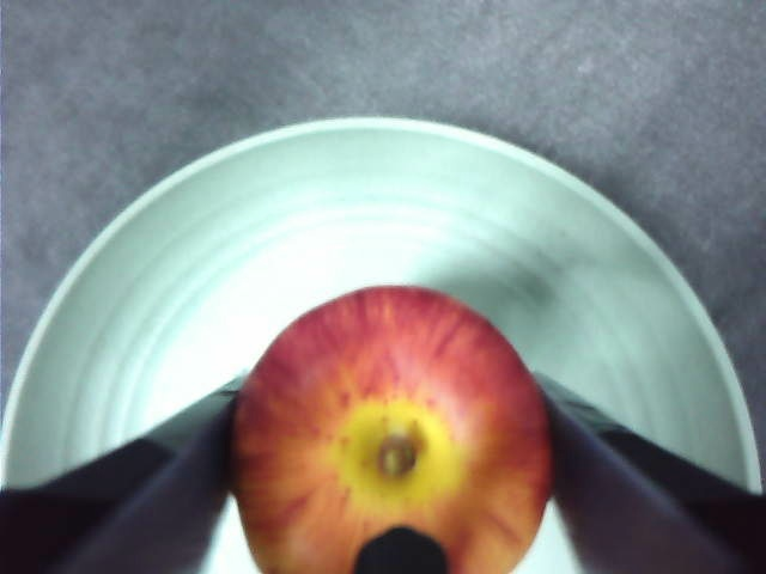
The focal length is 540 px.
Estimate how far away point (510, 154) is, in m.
0.143
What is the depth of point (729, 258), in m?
0.159
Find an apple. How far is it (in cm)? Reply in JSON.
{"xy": [389, 411], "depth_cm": 9.7}
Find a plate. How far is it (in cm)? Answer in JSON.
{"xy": [299, 215], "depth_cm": 16.2}
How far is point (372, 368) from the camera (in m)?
0.099
